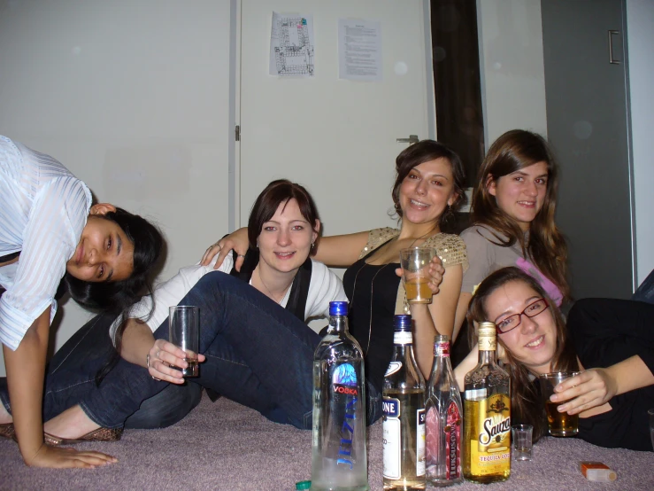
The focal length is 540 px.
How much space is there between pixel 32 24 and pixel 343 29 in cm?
178

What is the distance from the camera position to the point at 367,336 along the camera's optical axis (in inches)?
77.2

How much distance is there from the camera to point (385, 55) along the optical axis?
3320mm

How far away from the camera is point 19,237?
148cm

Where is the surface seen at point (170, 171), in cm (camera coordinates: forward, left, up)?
(308, 89, 42)

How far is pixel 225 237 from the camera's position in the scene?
2.05m

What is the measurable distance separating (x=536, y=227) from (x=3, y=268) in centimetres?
189

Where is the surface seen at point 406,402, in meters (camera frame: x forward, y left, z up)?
(1.01, -0.15, -0.29)

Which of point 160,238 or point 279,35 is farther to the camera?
point 279,35

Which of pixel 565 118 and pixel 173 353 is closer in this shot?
pixel 173 353

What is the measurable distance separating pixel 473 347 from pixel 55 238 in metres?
1.18

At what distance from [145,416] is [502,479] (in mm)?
1163

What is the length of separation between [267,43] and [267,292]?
6.12 feet

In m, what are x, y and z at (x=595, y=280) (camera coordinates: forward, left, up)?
(3.31, -1.65, -0.21)

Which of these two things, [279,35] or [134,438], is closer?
[134,438]

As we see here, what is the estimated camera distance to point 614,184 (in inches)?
130

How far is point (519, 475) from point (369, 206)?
7.09 ft

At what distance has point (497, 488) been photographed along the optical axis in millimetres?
1134

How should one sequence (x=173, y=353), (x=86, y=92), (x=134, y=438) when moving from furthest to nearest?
(x=86, y=92), (x=134, y=438), (x=173, y=353)

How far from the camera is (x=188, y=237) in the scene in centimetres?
308

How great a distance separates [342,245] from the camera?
7.38 feet

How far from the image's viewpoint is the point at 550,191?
2.14 metres

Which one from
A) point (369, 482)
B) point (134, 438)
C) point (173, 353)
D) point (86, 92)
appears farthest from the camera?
point (86, 92)
